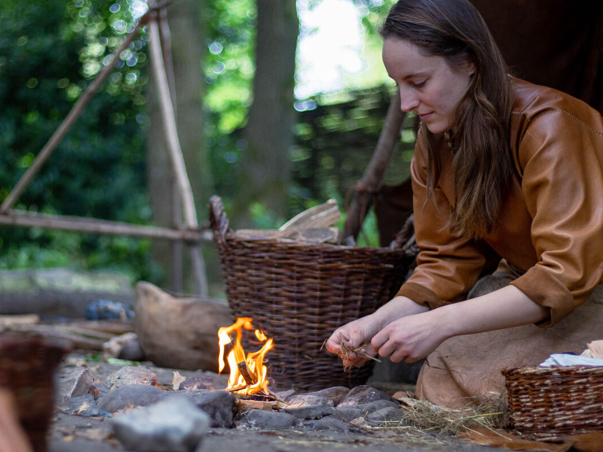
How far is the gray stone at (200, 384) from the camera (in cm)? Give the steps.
Edges: (179, 384), (215, 383)
True size: about 14.3 cm
Apparent size = sqrt((215 - 179)^2 + (384 - 383)^2) = 36 px
Focal length: about 760 px
Depth = focal length * true size / apparent size = 760 * 14.3 / 36 = 301.9 cm
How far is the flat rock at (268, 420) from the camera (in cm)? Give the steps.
Edges: (241, 418), (297, 422)
True size: about 19.3 cm
Apparent size = sqrt((297 - 241)^2 + (422 - 418)^2) = 56 px
Depth = focal length * true size / apparent size = 760 * 19.3 / 56 = 261.9 cm
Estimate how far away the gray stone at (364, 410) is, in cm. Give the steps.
Edges: (331, 415), (398, 406)
True size: about 25.2 cm
Apparent size = sqrt((398 - 331)^2 + (415 - 406)^2) = 68 px
Depth = focal length * true size / apparent size = 760 * 25.2 / 68 = 281.6 cm
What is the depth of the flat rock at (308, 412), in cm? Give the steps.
Edges: (283, 410), (335, 407)
True size: about 18.4 cm
Apparent size = sqrt((335 - 283)^2 + (410 - 407)^2) = 52 px
Depth = focal length * true size / apparent size = 760 * 18.4 / 52 = 268.9 cm
